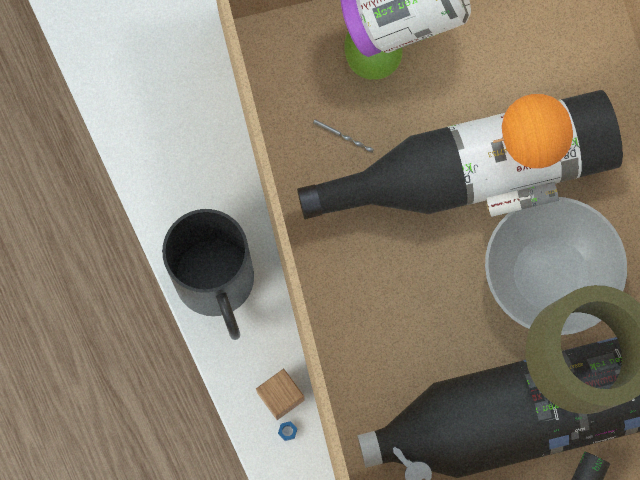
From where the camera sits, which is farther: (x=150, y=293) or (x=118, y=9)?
(x=150, y=293)

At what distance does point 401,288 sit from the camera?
60.15 inches

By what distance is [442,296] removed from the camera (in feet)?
5.005

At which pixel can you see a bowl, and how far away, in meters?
(552, 259), 1.529 meters

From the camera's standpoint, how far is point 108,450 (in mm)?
2313

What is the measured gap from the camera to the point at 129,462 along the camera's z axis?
90.88 inches

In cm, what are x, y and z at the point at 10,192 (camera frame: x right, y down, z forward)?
(-46.3, -7.1, 240.5)

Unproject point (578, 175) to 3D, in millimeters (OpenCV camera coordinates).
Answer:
(242, -60, 1509)

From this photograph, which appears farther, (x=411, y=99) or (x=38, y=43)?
(x=38, y=43)

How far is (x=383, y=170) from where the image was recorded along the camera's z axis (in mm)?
1493

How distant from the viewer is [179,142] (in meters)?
1.567

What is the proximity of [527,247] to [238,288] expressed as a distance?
283 millimetres

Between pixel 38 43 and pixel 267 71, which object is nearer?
pixel 267 71

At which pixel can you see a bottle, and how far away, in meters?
[469,165], 1.479 meters

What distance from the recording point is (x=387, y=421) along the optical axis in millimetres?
1498

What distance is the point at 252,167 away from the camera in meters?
1.560

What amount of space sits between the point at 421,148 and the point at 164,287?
27.9cm

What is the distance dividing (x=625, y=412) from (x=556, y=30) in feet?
1.307

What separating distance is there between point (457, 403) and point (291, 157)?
0.999 ft
